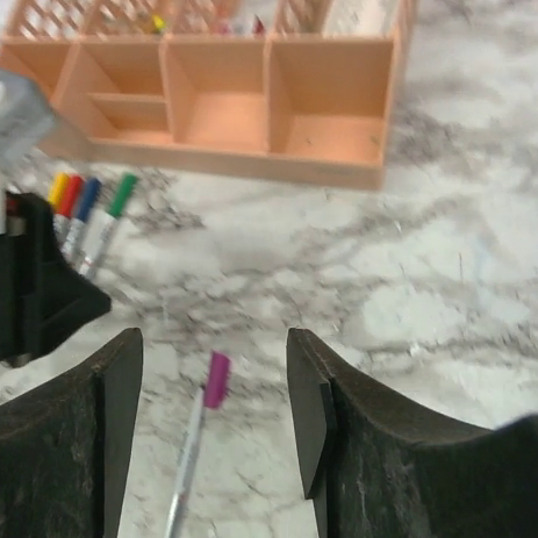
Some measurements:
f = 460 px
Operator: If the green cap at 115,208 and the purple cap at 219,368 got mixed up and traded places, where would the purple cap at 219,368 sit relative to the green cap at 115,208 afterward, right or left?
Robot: Left
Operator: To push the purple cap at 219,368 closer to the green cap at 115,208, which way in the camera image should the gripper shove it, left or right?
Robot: Left
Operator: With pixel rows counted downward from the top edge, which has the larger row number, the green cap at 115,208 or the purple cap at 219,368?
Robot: The purple cap
